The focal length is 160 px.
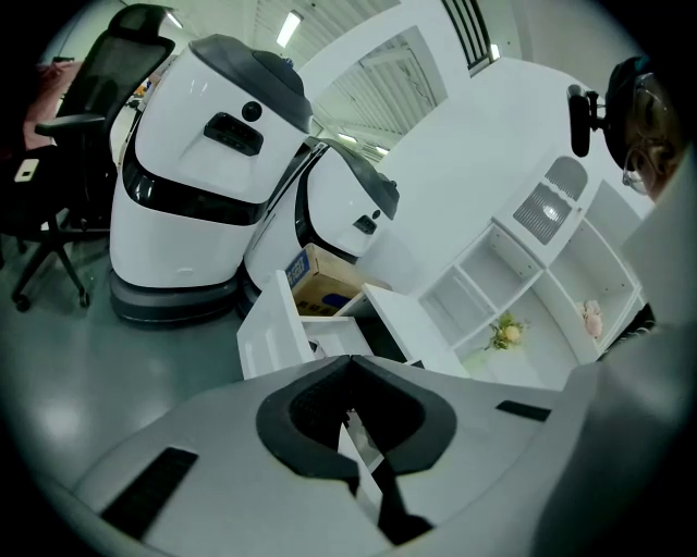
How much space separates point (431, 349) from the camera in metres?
0.47

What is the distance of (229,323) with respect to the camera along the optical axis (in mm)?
795

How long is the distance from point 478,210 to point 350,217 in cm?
79.3

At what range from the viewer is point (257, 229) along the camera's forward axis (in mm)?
826

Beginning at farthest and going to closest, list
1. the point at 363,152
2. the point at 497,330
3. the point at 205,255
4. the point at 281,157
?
1. the point at 363,152
2. the point at 497,330
3. the point at 205,255
4. the point at 281,157

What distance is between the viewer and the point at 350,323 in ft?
1.72

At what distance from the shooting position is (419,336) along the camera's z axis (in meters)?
0.47

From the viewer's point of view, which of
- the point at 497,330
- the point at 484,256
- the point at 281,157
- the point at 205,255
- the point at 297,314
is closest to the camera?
the point at 297,314

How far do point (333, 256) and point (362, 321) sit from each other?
0.957 ft

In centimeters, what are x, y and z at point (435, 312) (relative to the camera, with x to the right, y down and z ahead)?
(48.3, 19.9, 86.1)

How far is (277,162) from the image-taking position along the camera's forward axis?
46.6 cm

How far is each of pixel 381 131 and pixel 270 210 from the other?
4147 mm

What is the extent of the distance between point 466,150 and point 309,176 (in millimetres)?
1151

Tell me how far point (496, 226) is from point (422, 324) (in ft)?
1.75

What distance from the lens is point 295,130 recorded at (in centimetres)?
40.9

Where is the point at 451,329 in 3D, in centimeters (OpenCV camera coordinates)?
(55.2, 28.0, 79.2)

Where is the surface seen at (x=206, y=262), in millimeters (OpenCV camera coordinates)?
(-580, -61, 541)

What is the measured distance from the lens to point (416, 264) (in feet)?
3.30

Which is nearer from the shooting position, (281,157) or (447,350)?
(281,157)

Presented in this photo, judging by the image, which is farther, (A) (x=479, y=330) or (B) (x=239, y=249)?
(B) (x=239, y=249)

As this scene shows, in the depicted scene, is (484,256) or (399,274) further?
(399,274)

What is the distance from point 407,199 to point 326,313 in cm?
101.0

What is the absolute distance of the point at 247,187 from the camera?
456 mm
